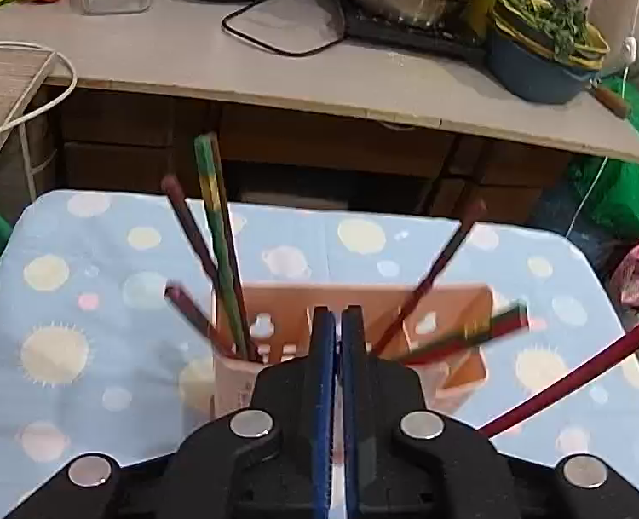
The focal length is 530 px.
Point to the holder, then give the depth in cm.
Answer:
(452, 314), 37.5 cm

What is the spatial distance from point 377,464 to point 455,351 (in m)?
0.21

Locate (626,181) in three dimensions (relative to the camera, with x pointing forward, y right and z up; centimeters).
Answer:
(99.6, 67.1, 15.0)

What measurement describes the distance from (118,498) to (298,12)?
0.98m

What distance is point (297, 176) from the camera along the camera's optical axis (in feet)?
4.10

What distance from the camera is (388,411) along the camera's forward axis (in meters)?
0.09

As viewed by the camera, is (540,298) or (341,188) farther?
(341,188)

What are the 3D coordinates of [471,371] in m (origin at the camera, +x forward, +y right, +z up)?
(0.362, 0.108, -0.083)

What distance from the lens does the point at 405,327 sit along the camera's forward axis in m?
0.35

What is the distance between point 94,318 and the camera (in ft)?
1.45

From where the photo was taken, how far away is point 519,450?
1.389 feet

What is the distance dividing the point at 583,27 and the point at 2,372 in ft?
3.23

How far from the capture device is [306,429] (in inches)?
3.38

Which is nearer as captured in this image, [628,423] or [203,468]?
[203,468]

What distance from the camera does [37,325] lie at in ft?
1.39

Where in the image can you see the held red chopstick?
[610,356]

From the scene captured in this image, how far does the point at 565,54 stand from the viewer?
75.3 cm

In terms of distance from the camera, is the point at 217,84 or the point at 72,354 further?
the point at 217,84

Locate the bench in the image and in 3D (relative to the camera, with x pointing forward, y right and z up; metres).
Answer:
(65, 356), at (0.409, -0.217, -0.089)

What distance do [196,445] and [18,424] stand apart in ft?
1.22
